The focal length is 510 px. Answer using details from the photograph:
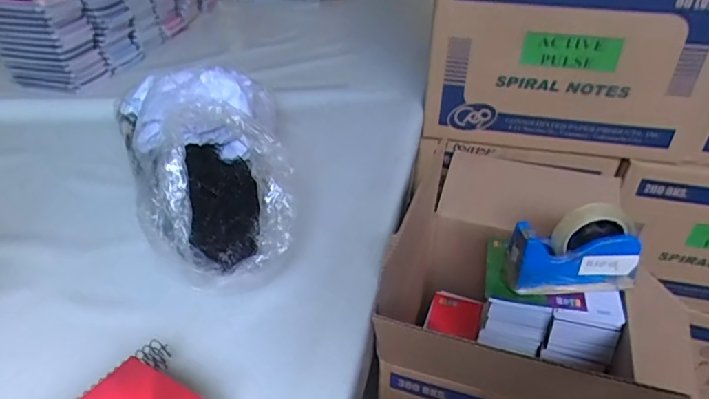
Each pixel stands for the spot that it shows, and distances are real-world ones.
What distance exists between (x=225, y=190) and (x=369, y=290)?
0.197 metres

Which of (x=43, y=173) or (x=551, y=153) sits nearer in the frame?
(x=43, y=173)

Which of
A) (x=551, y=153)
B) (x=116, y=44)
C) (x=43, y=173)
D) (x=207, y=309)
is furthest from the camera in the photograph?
(x=116, y=44)

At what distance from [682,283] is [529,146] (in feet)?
1.272

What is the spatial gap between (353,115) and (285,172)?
284 mm

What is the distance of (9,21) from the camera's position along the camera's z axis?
2.781 ft

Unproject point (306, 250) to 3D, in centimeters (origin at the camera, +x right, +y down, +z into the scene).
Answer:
(-5.1, 5.5, 55.0)

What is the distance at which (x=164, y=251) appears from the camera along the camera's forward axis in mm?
502

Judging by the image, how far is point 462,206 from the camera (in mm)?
990

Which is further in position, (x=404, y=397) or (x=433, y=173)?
(x=433, y=173)

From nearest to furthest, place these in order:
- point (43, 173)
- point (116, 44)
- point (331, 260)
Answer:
point (331, 260) < point (43, 173) < point (116, 44)

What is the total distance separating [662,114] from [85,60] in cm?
95.5

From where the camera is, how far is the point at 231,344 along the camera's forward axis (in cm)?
45.4

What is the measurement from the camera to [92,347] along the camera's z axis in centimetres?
45.8

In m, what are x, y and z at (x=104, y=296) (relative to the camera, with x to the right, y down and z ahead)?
(-0.243, 0.094, 0.499)

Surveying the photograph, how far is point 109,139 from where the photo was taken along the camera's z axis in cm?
77.6

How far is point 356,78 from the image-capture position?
3.359 ft

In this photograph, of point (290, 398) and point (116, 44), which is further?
point (116, 44)

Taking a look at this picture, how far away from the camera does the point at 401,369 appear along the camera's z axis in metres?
0.590

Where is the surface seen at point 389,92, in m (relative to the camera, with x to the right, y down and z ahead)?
(0.063, -0.191, 0.915)

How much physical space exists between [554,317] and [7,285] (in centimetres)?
63.2

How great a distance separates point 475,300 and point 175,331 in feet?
1.765

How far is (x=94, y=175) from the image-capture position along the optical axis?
2.315 feet
